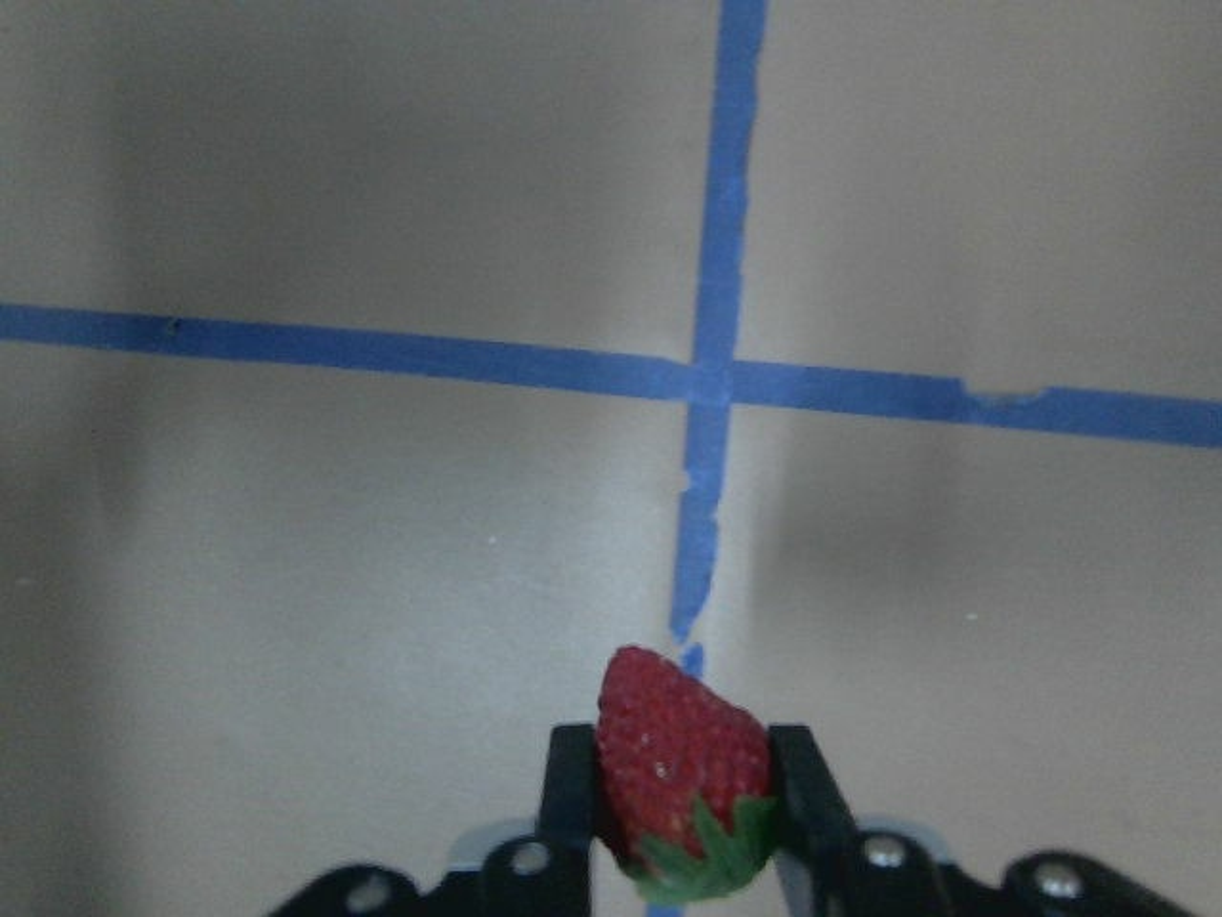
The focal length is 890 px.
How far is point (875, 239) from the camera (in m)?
0.191
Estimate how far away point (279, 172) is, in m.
0.215
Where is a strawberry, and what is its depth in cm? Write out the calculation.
Pixel: (680, 753)
Edges: (601, 776), (767, 770)
Span in pixels = √((767 − 601)² + (776 − 770)²) = 166 px
True span ≈ 2.6 cm
Depth = focal length × true span ÷ span in pixels = 890 × 2.6 ÷ 166 = 13.9 cm
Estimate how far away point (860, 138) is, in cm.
18.8
